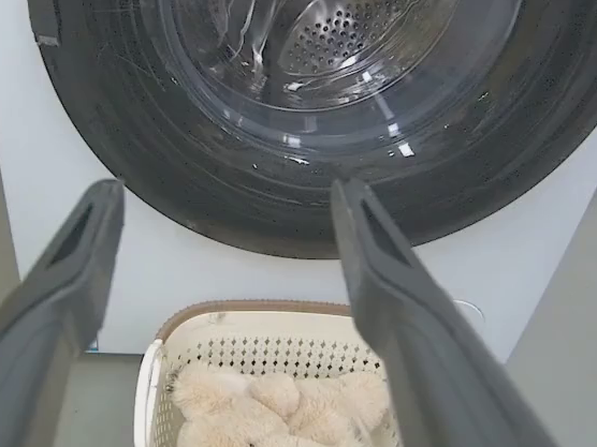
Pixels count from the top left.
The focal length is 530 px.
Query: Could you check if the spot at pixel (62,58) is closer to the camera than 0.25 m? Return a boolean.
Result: False
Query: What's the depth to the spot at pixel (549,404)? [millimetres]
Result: 745 mm
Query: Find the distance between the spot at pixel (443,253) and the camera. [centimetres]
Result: 61.7 cm
